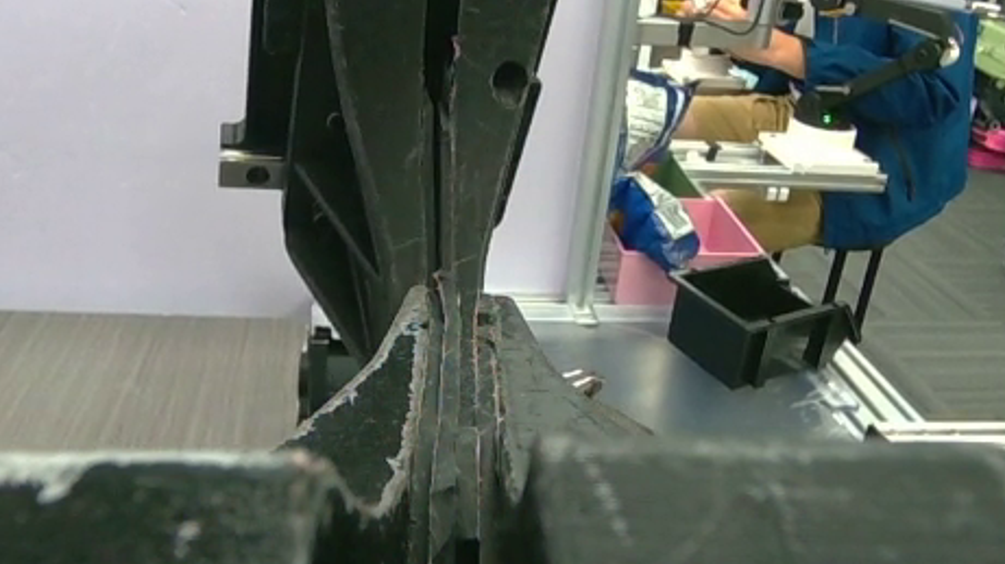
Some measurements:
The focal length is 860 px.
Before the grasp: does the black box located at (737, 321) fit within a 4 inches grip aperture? No
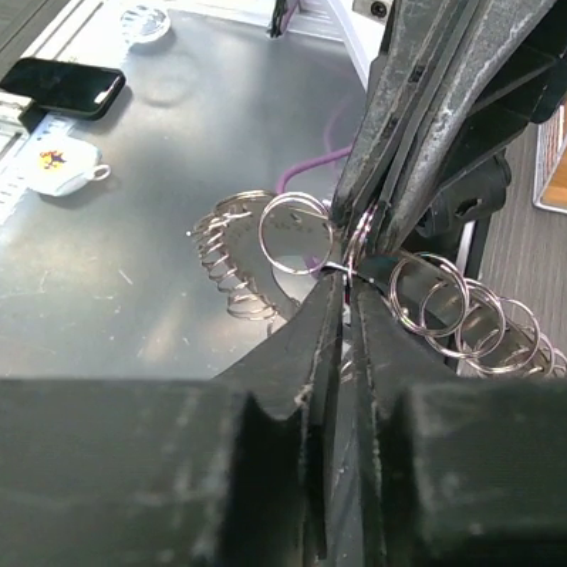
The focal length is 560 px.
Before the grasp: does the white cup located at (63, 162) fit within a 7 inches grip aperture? Yes
